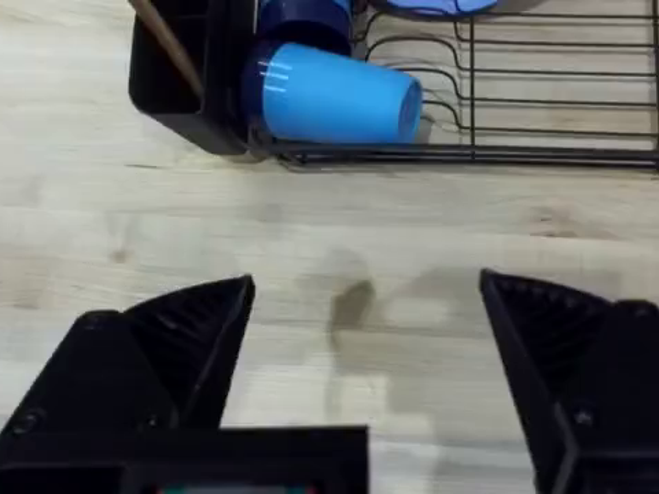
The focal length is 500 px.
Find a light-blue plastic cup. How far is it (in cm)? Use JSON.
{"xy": [324, 98], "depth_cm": 35.7}
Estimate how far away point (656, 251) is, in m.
0.43
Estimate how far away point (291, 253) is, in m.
0.44
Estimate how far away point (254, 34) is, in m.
0.40
